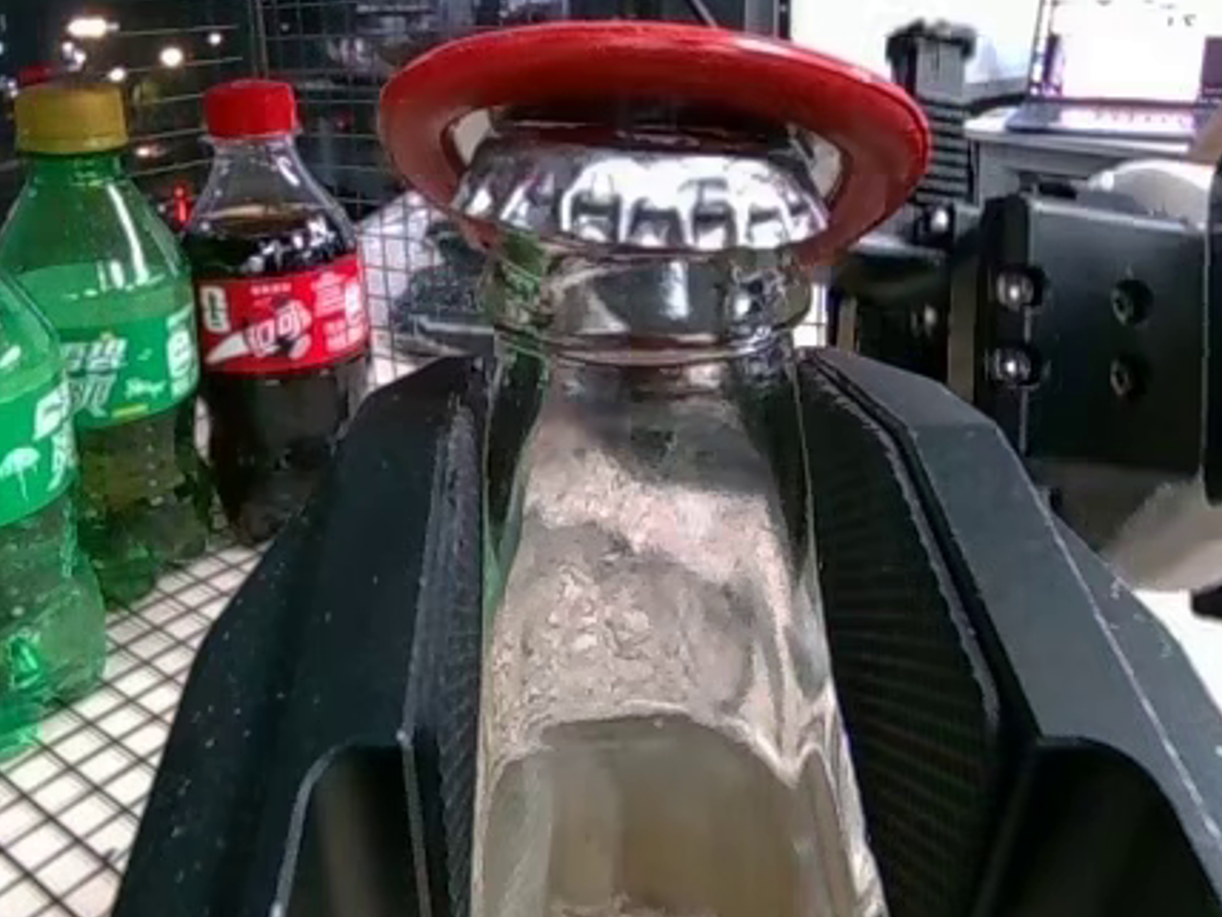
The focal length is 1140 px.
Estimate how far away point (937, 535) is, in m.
0.070
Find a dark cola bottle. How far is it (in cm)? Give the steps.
Position in the image: (269, 241)
Endpoints: (198, 318), (365, 299)
Size in the image = √((365 − 198)² + (318 − 299)²) = 168 px
Real size ≈ 5.5 cm
Distance = focal length × real size ÷ size in the image = 1140 × 5.5 ÷ 168 = 37.3 cm
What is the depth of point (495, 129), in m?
0.095
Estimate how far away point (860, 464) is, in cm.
8.3
